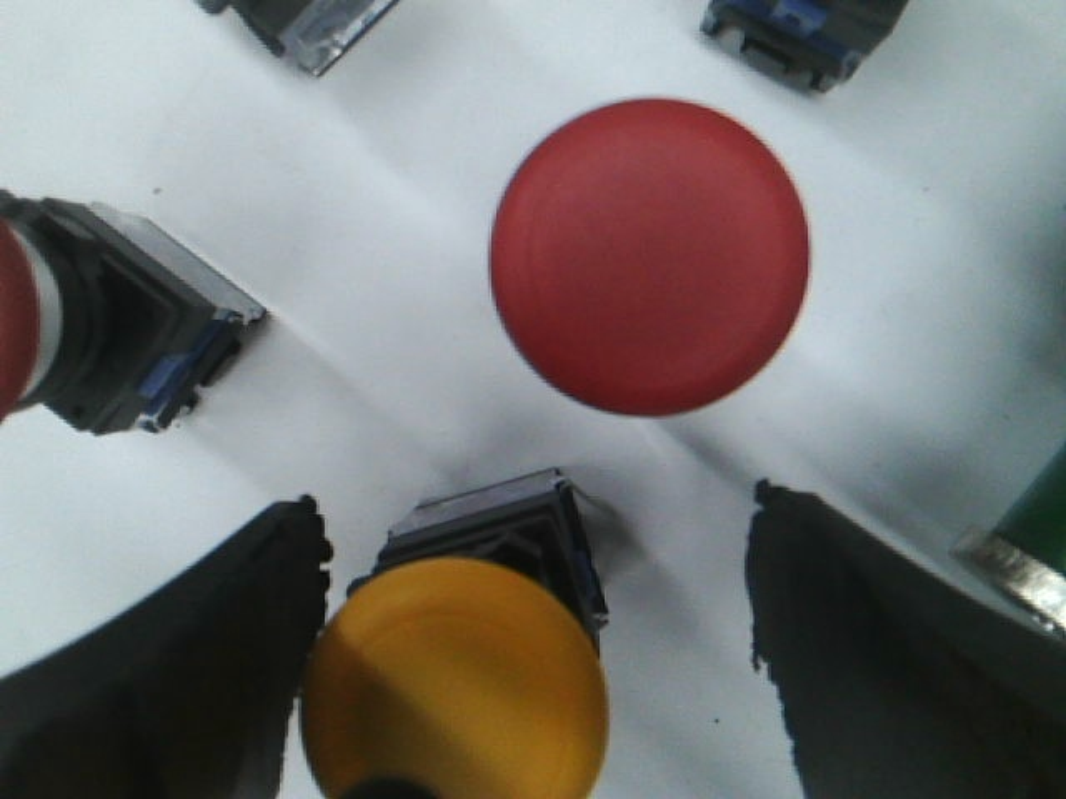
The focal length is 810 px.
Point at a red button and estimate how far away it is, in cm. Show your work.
Pixel: (650, 253)
Edges: (490, 258), (810, 258)
Size in pixels = 810 - 490 = 320 px
Physical size: about 3.8 cm
Distance from the camera = focal length * physical size / size in pixels = 810 * 3.8 / 320 = 9.6 cm
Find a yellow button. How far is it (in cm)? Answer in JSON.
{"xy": [453, 679], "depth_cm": 9.9}
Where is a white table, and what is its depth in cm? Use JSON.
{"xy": [933, 250], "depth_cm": 16.8}
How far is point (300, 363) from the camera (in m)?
0.174
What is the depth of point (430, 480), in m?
0.174
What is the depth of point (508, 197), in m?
0.099
